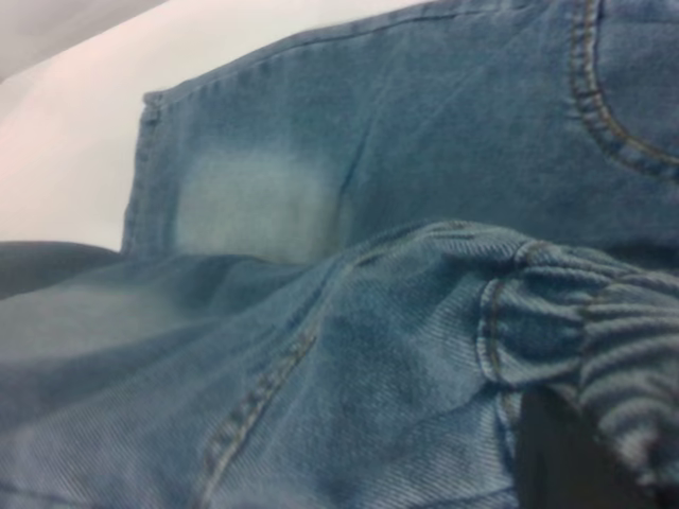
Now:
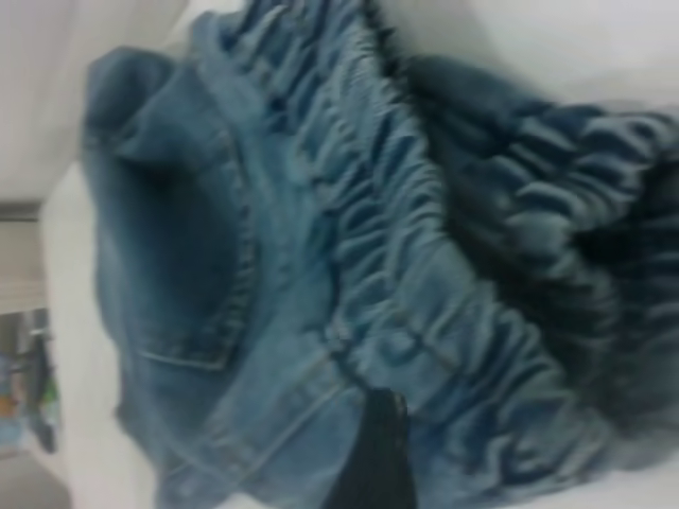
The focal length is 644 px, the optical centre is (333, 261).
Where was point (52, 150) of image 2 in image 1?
[53, 26]
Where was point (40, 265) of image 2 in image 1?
out of view
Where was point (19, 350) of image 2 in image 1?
out of view
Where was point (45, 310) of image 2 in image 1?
out of view
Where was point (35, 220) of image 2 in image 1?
out of view
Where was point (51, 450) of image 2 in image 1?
out of view
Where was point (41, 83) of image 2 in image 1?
out of view
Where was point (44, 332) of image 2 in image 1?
out of view
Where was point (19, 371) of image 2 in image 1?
out of view
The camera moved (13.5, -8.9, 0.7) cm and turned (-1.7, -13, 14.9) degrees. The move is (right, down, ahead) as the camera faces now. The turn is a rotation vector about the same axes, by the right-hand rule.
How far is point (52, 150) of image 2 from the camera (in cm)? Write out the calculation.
Match in image 1: (53, 26)
Lens distortion: small
With the camera's turn undone = (53, 26) rotated by (1.7, 13, -14.9) degrees = (162, 80)
Disparity in x = 162 - 52 = 110 px
Pixels from centre = 162 - 333 = -171 px
Depth = (focal length * move right - pixels from centre * move ahead) / disparity = (644 * 13.5 - (-171) * 0.7) / 110 = (8694 - (-119.7)) / 110 = 8813.7 / 110 = 80.1 cm
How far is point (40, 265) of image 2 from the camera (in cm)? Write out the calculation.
Match in image 1: out of view, so can't triangulate
Depth by eye ≈ 103.2 cm
